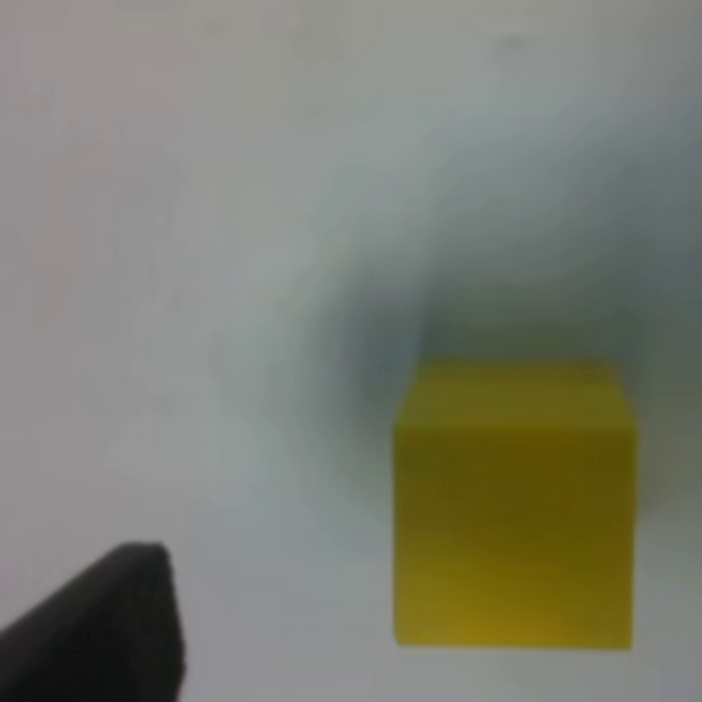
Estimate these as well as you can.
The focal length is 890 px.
Euclidean distance, fingertips → the cube @ (x=515, y=471)? Round it. Reply in plain English.
Answer:
Looks like 3 cm.
